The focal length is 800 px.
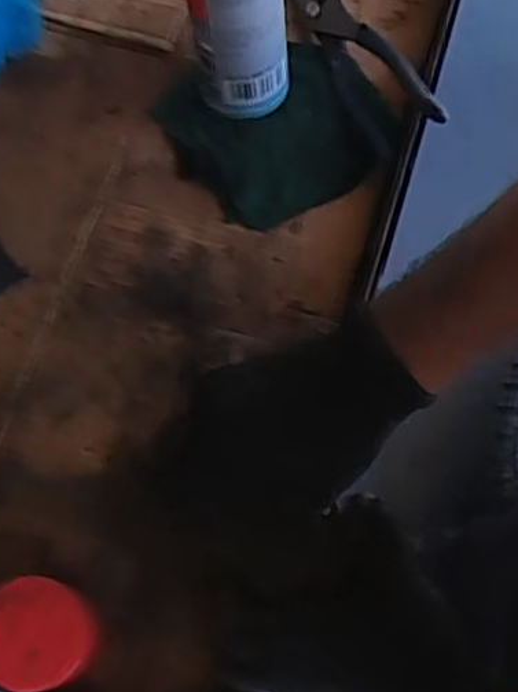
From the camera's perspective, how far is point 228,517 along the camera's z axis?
1.675 ft

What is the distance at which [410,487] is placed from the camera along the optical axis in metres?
1.105

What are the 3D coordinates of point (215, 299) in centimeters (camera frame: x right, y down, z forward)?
(-3.1, -3.2, 57.1)

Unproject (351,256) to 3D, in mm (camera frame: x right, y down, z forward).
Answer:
(65, -63, 580)

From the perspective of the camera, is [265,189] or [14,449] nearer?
[14,449]

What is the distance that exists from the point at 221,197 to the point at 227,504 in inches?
8.97

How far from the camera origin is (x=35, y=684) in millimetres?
429

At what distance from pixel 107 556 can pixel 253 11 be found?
0.364 meters

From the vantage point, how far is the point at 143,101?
63.8 cm

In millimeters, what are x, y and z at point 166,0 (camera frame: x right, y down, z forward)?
(-75, -278, 679)

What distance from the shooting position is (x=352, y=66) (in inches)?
25.64

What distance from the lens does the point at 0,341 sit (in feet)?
1.839

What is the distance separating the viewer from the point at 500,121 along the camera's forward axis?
6.239 feet

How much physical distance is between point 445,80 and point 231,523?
1.551 m

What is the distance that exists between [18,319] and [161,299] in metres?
0.102

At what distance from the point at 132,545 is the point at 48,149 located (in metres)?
0.315

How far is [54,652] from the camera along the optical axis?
17.13 inches

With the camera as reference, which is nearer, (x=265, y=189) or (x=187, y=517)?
(x=187, y=517)

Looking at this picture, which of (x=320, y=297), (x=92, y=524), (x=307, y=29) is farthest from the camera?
(x=307, y=29)

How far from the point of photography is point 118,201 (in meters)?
0.606

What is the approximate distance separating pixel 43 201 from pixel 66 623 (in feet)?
1.043

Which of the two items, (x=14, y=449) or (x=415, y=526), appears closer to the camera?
(x=14, y=449)

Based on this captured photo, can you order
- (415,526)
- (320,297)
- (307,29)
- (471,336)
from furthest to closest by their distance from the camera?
(415,526) > (307,29) > (320,297) > (471,336)
